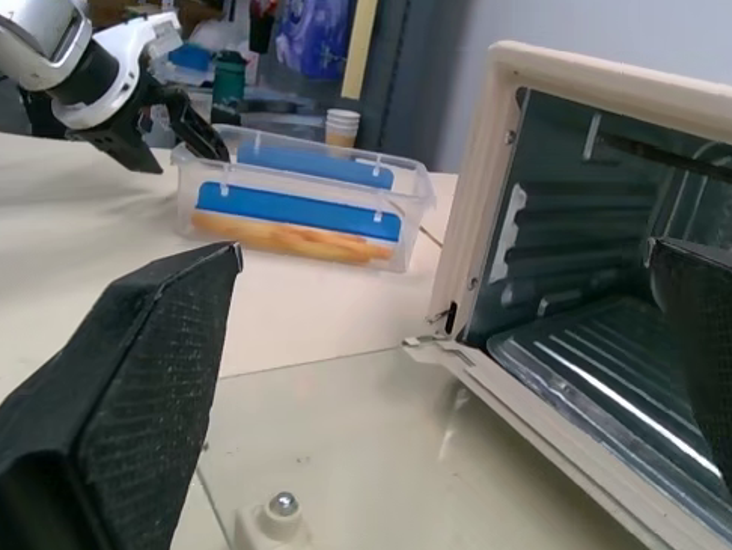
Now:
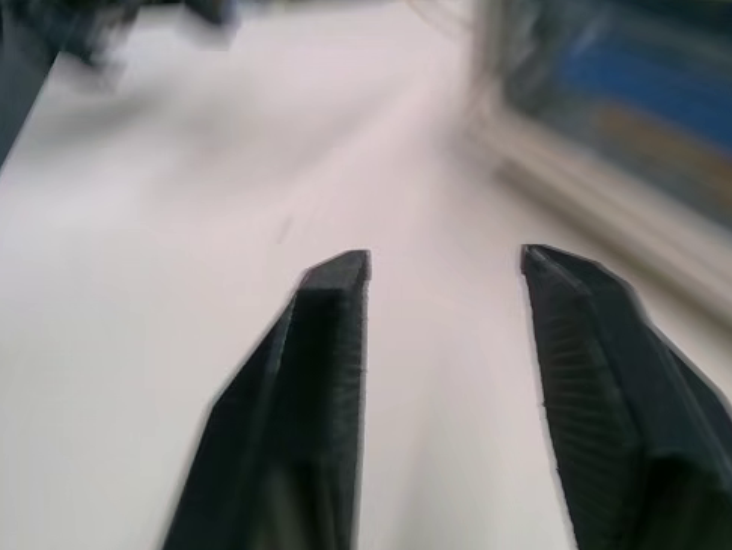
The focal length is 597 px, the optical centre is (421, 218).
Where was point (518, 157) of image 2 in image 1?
[483, 388]
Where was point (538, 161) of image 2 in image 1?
[507, 398]
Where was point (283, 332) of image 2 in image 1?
on the gripper
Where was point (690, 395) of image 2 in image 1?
on the gripper
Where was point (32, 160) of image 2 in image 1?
out of view
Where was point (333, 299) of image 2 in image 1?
on the gripper
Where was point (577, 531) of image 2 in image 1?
on the gripper
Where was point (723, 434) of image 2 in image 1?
on the gripper
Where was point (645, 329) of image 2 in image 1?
on the gripper
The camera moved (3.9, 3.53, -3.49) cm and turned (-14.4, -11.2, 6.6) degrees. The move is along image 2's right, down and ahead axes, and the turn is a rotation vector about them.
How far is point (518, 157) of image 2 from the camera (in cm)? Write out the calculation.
In image 1: (483, 388)
Lens distortion: small
With the camera's turn undone = (483, 388) rotated by (14.4, 11.2, -6.6) degrees = (612, 222)
Disparity in x = 612 - 518 = 94 px
Pixels from centre = 612 - 421 = 191 px
Depth = (focal length × move right - pixels from centre × move ahead) / disparity = (597 × 3.9 - 191 × (-3.49)) / 94 = (2328.3 - (-666.59)) / 94 = 2994.89 / 94 = 31.9 cm
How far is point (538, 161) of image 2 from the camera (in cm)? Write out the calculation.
In image 1: (507, 398)
Lens distortion: small
With the camera's turn undone = (507, 398) rotated by (14.4, 11.2, -6.6) degrees = (637, 230)
Disparity in x = 637 - 538 = 99 px
Pixels from centre = 637 - 421 = 216 px
Depth = (focal length × move right - pixels from centre × move ahead) / disparity = (597 × 3.9 - 216 × (-3.49)) / 99 = (2328.3 - (-753.84)) / 99 = 3082.14 / 99 = 31.1 cm
